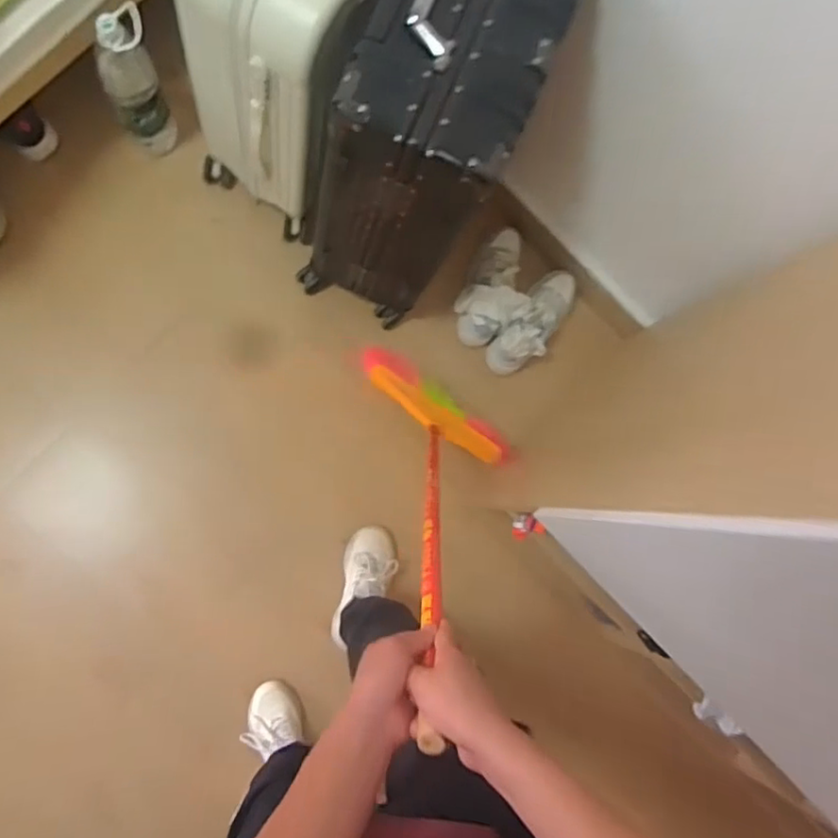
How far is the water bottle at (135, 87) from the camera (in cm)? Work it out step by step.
Edges: (108, 11), (155, 154)
Real size ≈ 30.7 cm
Size in pixels = √((155 - 108)² + (154 - 11)²) = 151 px
Focal length ≈ 600 px
Distance = focal length × real size / size in pixels = 600 × 30.7 / 151 = 122.0 cm
